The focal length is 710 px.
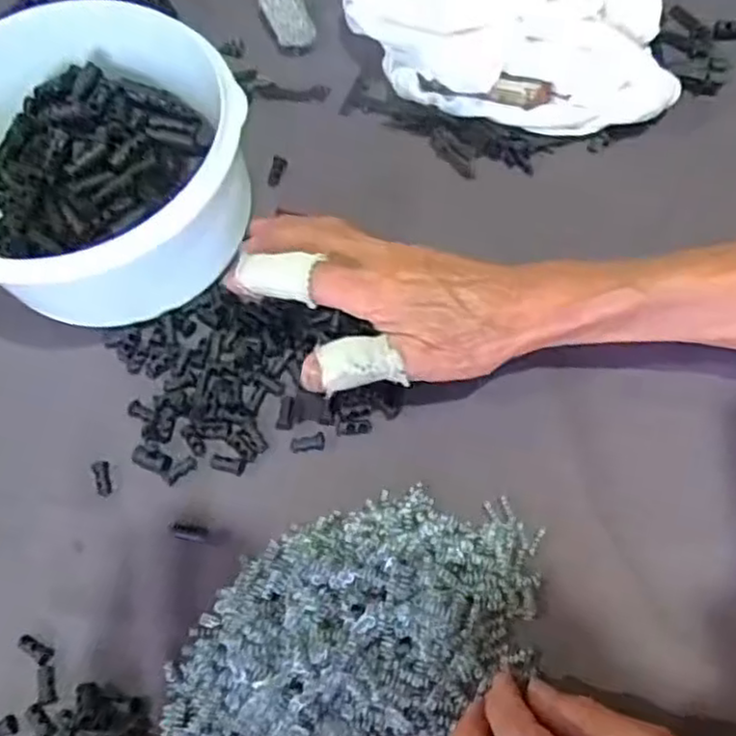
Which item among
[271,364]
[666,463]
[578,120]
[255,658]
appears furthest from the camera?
[578,120]

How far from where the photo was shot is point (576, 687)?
299 mm

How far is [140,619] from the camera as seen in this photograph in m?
0.334

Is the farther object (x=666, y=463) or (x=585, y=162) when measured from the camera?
(x=585, y=162)

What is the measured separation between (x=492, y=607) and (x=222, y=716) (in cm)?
12.7

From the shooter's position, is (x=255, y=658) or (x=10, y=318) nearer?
(x=255, y=658)

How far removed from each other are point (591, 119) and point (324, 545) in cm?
28.9

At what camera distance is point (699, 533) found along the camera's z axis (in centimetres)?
32.0

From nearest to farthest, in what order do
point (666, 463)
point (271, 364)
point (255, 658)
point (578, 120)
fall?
1. point (255, 658)
2. point (666, 463)
3. point (271, 364)
4. point (578, 120)

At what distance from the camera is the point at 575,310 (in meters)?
0.318

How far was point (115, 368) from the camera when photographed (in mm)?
390

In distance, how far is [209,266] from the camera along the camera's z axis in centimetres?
39.6

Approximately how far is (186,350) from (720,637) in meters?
0.300

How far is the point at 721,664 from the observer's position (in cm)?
29.5

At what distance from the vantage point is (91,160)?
40.2 cm

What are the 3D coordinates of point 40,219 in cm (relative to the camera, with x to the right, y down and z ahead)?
(-17.7, -7.9, 40.9)

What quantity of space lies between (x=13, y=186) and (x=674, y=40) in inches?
15.86

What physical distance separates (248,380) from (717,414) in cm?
24.1

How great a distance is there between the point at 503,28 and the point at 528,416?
220 millimetres

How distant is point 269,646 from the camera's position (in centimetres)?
30.4

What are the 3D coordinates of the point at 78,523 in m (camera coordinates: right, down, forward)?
(-0.145, 0.079, 0.362)

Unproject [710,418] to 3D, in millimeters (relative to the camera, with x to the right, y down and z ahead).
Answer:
(172, 25, 341)

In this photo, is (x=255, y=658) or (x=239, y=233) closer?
(x=255, y=658)
